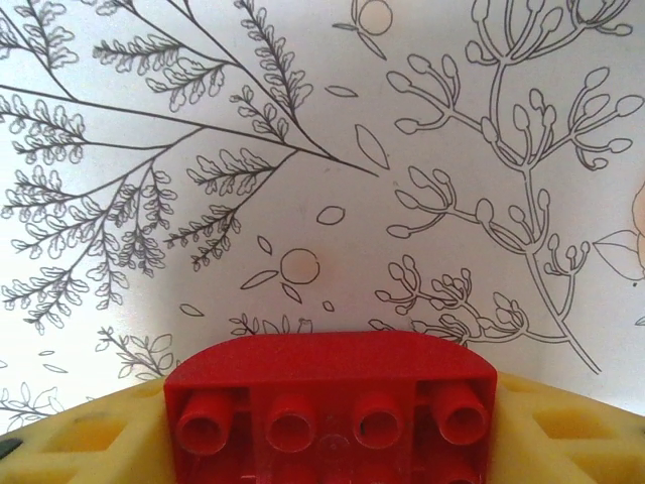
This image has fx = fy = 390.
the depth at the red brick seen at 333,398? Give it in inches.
It's about 2.9 inches away.
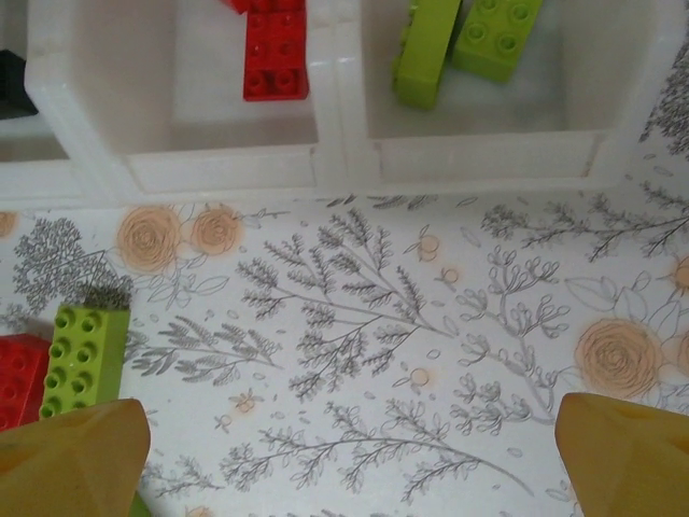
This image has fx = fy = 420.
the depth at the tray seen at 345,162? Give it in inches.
It's about 7.3 inches away.
